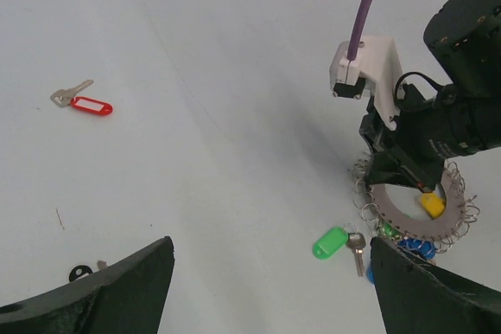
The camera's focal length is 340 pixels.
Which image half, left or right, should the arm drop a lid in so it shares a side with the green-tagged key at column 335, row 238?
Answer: right
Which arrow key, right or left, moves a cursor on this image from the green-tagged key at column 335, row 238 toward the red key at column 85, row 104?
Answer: left
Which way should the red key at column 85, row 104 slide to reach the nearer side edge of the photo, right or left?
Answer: left
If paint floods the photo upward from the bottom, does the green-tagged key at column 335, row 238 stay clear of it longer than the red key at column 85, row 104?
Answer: no
